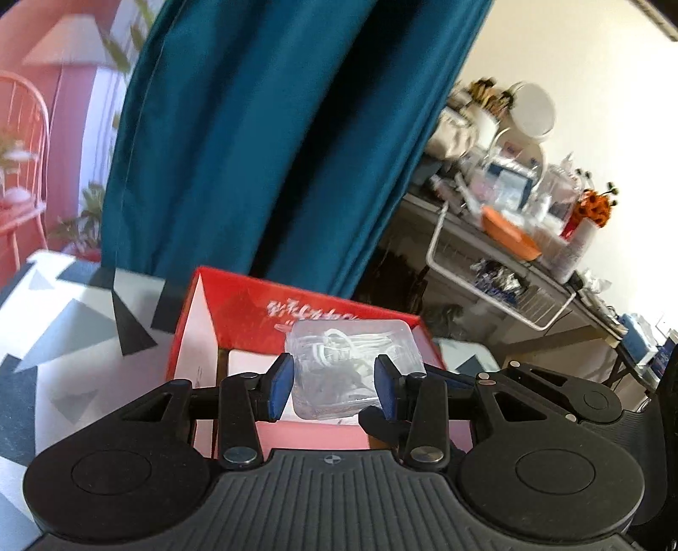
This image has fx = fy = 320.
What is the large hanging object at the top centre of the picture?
It is a teal curtain.
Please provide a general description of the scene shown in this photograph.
A black gripper with blue fingertips is positioned around a clear plastic container in front of an open box on a surface covered with a geometric pattern. A long curtain hangs behind it, and a cluttered shelf or table of assorted items stands against a pale wall on the right. Part of a pink scene with a chair and a lamp is visible on the left.
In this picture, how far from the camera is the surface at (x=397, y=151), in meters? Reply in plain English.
Looks like 0.45 metres.
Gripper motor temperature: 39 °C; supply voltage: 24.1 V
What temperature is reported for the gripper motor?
39 °C
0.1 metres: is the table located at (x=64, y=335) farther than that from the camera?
Yes.
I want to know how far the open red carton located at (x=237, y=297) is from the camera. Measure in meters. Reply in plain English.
The depth is 0.36 metres.
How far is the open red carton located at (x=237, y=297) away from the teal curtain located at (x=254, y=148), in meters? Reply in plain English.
I'd say 0.18 metres.
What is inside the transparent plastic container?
A coiled white cable is inside the transparent container.
